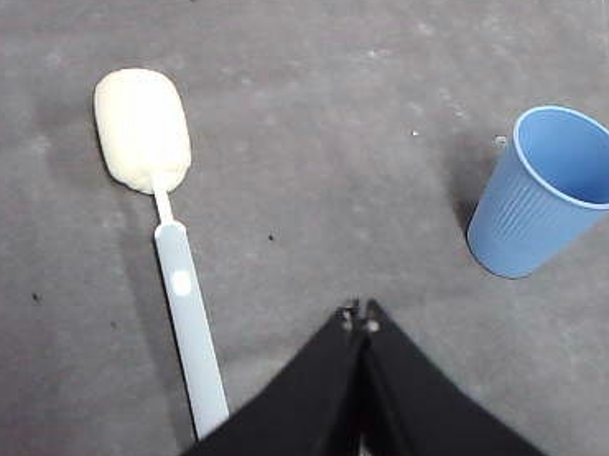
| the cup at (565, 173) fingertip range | 41 cm |
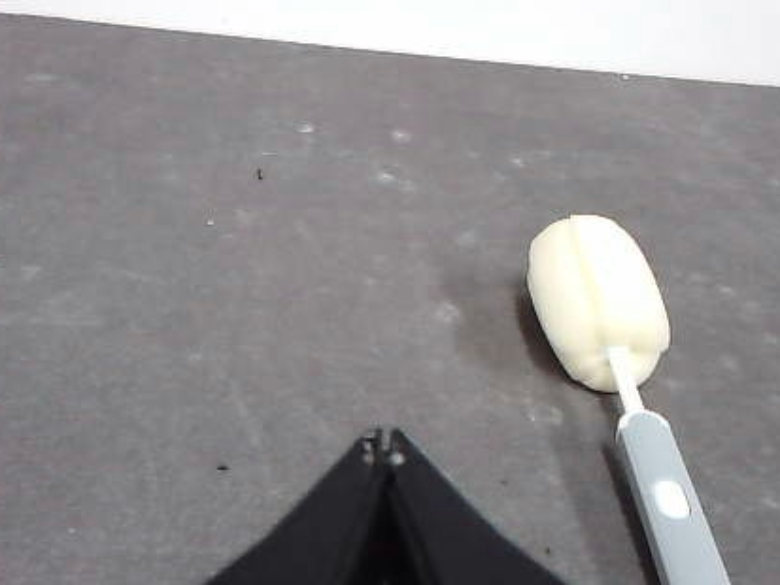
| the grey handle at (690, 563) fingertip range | 17 cm |
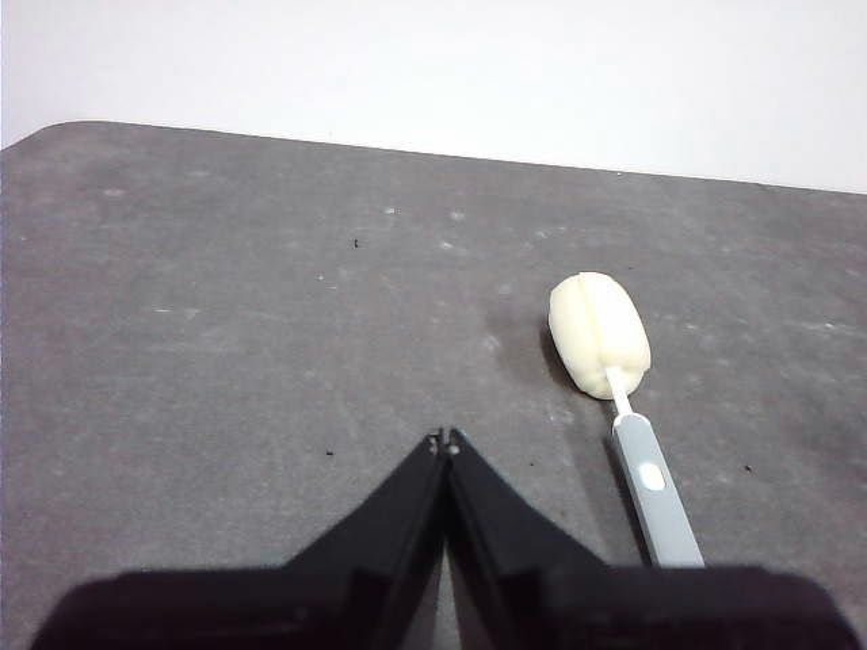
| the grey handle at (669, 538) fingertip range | 16 cm |
